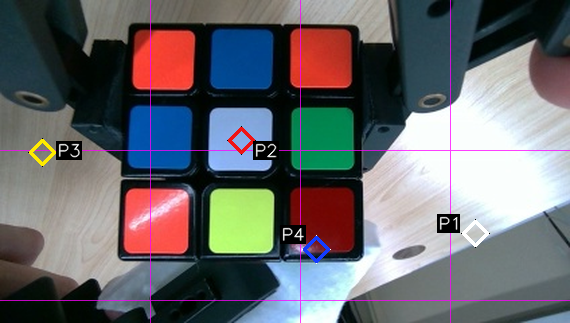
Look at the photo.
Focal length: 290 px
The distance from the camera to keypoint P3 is 190 millimetres.
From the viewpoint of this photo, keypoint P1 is 410 millimetres away.
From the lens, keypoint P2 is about 73 millimetres away.
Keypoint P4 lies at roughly 72 millimetres from the camera.
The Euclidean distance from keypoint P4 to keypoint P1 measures 434 millimetres.
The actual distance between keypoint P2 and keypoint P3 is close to 190 millimetres.
